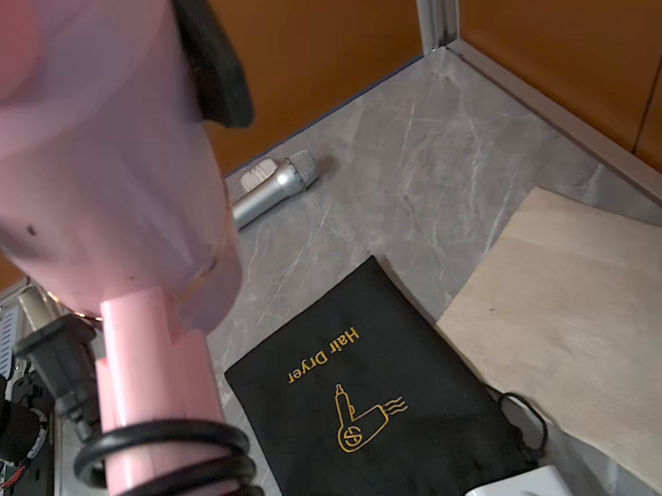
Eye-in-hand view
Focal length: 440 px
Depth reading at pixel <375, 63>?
75.6 centimetres.
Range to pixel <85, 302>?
10.4 centimetres.
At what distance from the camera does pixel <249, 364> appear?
49.8 centimetres.
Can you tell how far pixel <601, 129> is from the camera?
58.3 centimetres.
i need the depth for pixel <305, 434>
43.9 centimetres.
